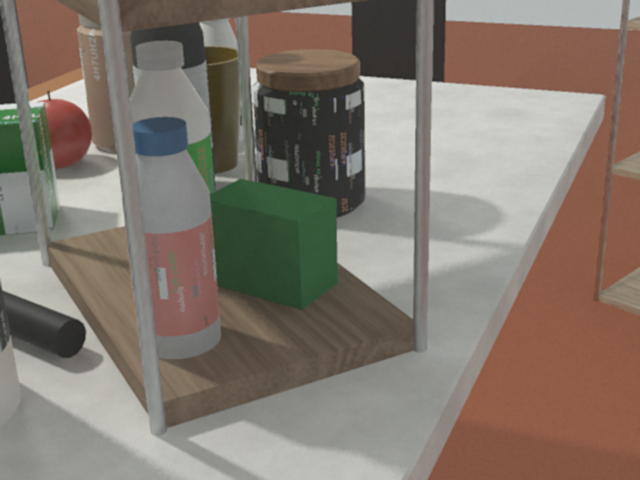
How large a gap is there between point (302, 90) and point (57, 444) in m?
0.34

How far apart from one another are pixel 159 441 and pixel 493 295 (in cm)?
25.6

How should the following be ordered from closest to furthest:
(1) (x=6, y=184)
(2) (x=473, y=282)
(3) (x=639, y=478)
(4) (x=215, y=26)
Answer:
1. (2) (x=473, y=282)
2. (1) (x=6, y=184)
3. (4) (x=215, y=26)
4. (3) (x=639, y=478)

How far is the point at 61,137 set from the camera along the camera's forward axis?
876 millimetres

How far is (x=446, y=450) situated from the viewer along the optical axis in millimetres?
1731

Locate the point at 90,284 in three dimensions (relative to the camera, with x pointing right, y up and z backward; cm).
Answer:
(-15.4, -3.0, -64.5)

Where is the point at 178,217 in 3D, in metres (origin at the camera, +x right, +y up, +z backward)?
(-0.076, 0.012, -0.520)

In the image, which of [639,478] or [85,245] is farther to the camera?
[639,478]

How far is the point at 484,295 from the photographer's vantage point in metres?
0.65

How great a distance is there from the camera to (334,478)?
1.566 feet

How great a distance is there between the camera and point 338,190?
765 mm

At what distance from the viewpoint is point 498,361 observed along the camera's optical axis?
200.2 centimetres

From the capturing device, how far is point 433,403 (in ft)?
1.75

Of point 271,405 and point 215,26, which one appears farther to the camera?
point 215,26

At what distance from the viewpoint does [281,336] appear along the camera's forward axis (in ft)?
1.88

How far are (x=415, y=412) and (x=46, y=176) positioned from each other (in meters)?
0.38

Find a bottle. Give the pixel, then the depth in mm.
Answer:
(177, 240), 524 mm

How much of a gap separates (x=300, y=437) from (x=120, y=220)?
342 mm
